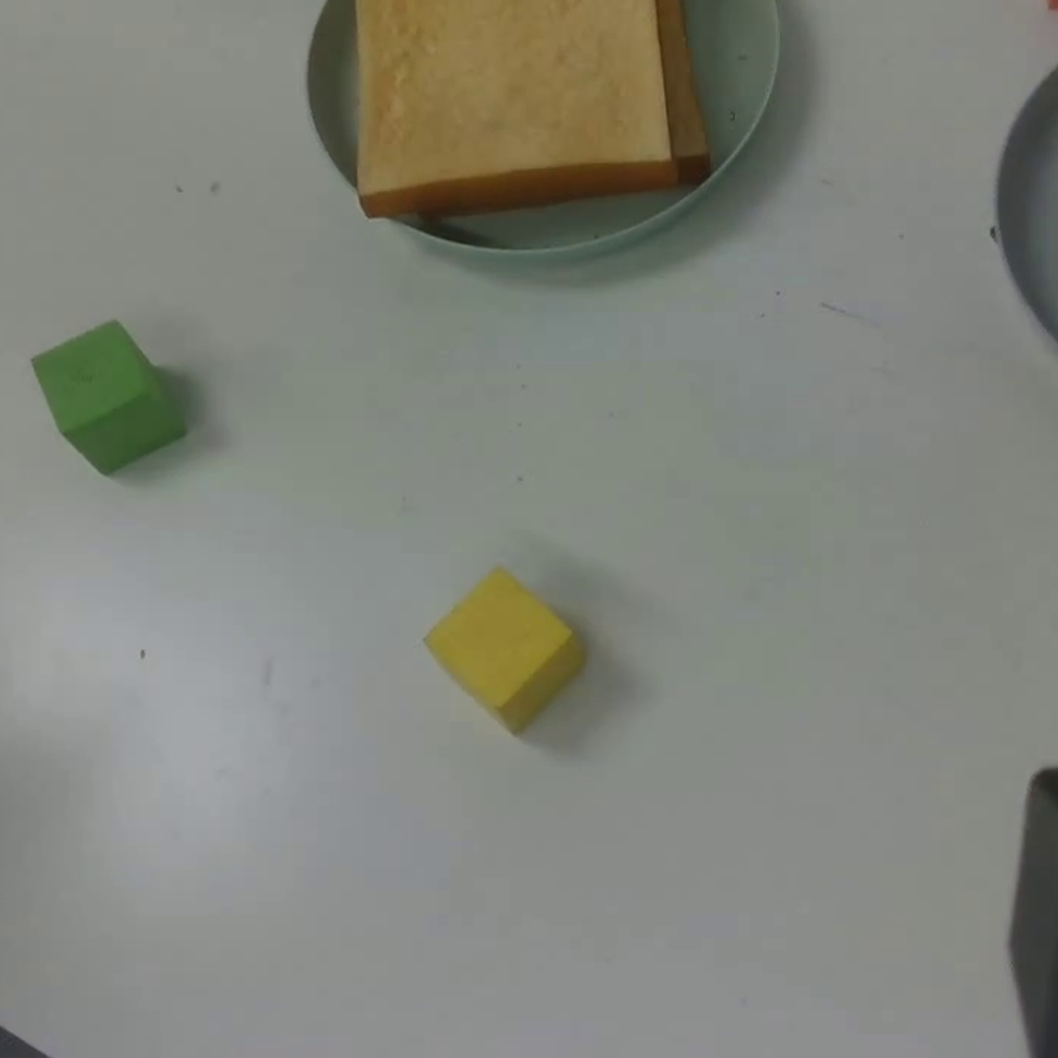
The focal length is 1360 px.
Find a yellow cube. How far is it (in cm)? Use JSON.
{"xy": [502, 642], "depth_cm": 43.1}
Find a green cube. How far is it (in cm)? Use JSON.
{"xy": [114, 414], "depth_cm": 48.3}
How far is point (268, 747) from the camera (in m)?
0.464
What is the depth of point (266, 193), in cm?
54.9
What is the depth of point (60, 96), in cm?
58.0
